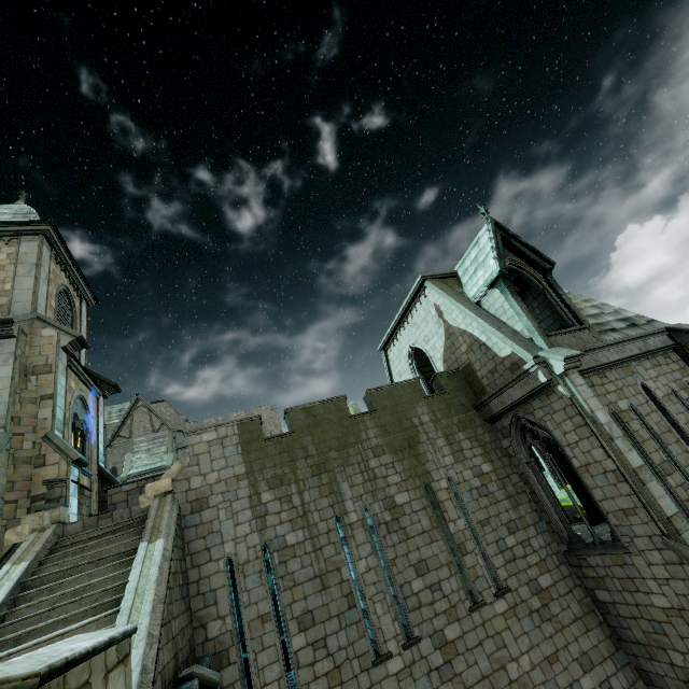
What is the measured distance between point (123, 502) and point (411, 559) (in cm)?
1031

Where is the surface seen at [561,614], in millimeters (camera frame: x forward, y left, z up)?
(10445, -6577, -8177)

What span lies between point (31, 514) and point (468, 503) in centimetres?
1348

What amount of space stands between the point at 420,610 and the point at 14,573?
390 inches

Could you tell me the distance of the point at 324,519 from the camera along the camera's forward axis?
10.5m

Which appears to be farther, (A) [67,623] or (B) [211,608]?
(B) [211,608]

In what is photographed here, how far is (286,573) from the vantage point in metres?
9.56

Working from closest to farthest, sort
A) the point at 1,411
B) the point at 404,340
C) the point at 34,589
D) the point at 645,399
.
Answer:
1. the point at 34,589
2. the point at 1,411
3. the point at 645,399
4. the point at 404,340

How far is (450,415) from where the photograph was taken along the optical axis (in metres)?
13.5

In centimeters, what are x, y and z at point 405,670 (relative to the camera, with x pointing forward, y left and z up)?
(898, -159, -849)

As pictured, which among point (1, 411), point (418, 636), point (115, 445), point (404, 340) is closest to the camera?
point (418, 636)

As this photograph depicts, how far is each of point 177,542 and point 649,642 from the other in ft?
42.4

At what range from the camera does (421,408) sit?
1334cm

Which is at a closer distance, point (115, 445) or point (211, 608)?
point (211, 608)

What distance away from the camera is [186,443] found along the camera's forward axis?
42.1 metres

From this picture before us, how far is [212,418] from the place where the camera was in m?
46.5

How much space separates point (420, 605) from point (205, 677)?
607 centimetres

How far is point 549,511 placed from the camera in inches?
464

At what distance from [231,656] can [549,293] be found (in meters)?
15.3

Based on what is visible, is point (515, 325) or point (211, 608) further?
point (515, 325)

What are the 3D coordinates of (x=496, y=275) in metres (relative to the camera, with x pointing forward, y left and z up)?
(12.71, -5.62, 2.56)

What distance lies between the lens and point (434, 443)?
12.7 m

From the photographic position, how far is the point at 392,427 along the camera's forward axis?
41.4 ft
